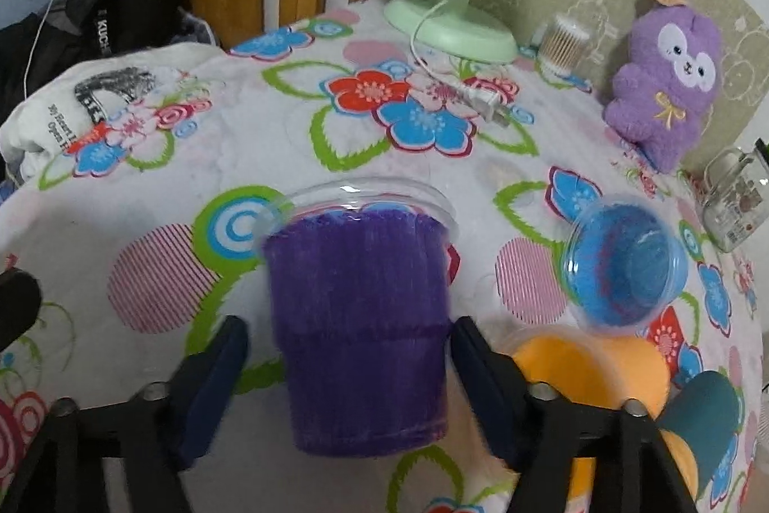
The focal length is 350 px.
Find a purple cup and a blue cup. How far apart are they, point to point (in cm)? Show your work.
Purple cup: at (355, 254), depth ~ 9.7 cm
Blue cup: at (624, 264), depth ~ 15.6 cm
Offset across the image ~ 16.2 cm
Depth offset = 15.6 - 9.7 = 5.9 cm
Distance = sqrt(offset across the image**2 + depth offset**2) = sqrt(16.2**2 + 5.9**2) = 17.2 cm
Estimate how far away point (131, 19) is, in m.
0.530
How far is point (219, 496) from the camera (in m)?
0.101
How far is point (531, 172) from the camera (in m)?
0.229
